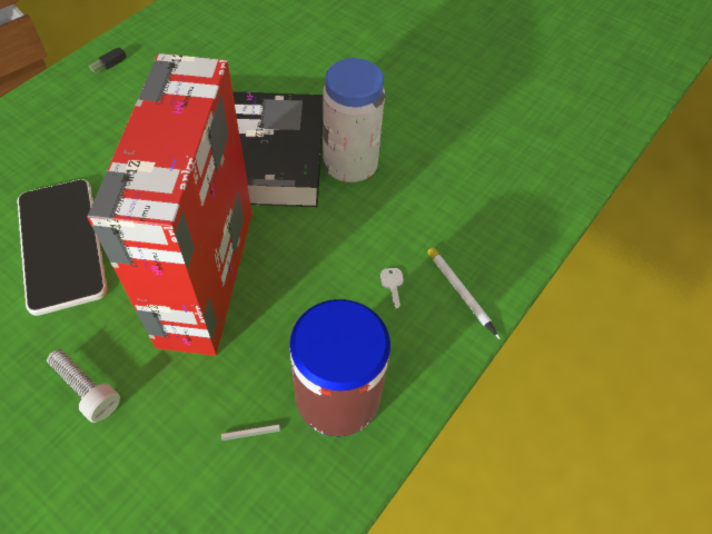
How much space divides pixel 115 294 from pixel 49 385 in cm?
10.1

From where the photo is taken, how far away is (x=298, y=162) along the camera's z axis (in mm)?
655

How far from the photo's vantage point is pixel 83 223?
632mm

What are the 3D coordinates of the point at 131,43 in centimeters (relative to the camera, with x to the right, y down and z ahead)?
(-28.6, -28.4, 79.7)

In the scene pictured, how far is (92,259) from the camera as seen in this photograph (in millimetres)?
609

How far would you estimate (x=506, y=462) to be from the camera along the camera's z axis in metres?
1.325

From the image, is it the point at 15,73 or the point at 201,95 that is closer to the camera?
the point at 201,95

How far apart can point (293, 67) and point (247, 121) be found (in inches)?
5.51

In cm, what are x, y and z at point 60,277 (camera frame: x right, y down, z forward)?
(-28.3, 1.0, 59.6)

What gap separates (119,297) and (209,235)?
0.157 m

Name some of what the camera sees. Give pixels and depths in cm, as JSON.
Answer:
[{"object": "can", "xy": [338, 365], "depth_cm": 44.9}, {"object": "bolt", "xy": [85, 387], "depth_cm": 52.3}, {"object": "jar", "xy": [353, 119], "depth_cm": 60.1}, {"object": "plug", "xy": [108, 60], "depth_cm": 76.1}]

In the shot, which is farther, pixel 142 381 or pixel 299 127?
pixel 299 127

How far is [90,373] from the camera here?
0.554 m

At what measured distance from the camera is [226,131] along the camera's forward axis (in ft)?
1.682

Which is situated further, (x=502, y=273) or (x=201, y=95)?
(x=502, y=273)

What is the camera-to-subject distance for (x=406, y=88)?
770mm

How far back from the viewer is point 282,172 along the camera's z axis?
2.121 feet

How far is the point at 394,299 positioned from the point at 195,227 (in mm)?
222
